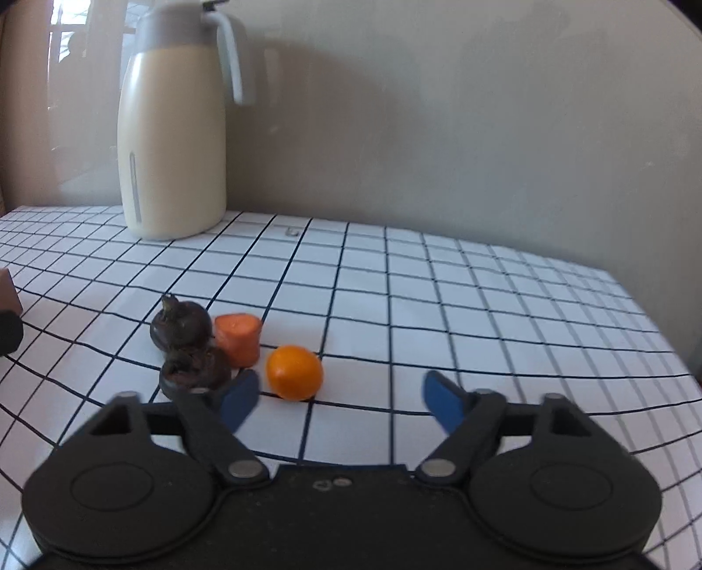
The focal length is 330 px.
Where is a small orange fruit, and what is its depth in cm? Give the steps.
Pixel: (294, 372)
Opposite edges: (265, 373), (323, 373)
Apparent size = 323 - 265 = 58 px
Physical size: about 3.3 cm
Depth = focal length * physical size / apparent size = 330 * 3.3 / 58 = 18.8 cm
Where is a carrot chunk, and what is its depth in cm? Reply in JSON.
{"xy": [238, 338], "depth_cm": 19.2}
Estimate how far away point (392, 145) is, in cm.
37.7
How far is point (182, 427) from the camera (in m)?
0.074
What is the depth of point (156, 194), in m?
0.296
